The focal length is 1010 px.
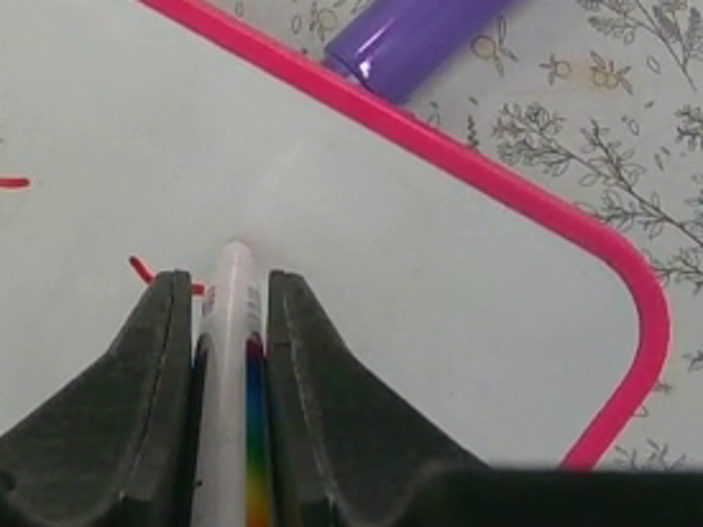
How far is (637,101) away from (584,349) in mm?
165

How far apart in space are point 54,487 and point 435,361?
0.138m

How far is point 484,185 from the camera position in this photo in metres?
0.201

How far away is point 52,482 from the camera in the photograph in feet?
0.249

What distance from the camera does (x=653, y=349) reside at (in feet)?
0.691

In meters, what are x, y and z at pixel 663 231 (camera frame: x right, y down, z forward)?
(0.101, -0.011, 0.341)

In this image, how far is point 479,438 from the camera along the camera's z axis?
21.1 cm

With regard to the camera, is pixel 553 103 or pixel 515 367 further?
pixel 553 103

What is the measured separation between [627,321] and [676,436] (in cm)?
13.6

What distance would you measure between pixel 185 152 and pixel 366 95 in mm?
38

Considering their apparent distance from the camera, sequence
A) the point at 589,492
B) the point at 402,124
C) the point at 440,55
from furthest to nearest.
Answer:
the point at 440,55 → the point at 402,124 → the point at 589,492

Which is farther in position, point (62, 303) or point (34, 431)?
point (62, 303)

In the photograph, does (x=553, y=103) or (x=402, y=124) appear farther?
(x=553, y=103)

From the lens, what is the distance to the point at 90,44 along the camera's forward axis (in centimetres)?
19.8

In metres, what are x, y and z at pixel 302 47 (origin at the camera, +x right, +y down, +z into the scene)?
(-0.017, -0.077, 0.353)

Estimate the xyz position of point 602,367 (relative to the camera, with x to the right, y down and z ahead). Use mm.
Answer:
(50, 20, 210)

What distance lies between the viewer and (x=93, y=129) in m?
0.202

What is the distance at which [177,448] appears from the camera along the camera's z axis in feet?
0.309

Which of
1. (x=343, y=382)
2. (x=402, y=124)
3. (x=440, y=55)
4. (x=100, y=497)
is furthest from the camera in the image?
(x=440, y=55)

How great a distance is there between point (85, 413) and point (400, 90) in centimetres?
24.8

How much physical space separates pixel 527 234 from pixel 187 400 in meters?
0.105

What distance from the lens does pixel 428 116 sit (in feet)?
1.142

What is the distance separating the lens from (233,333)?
0.137 metres
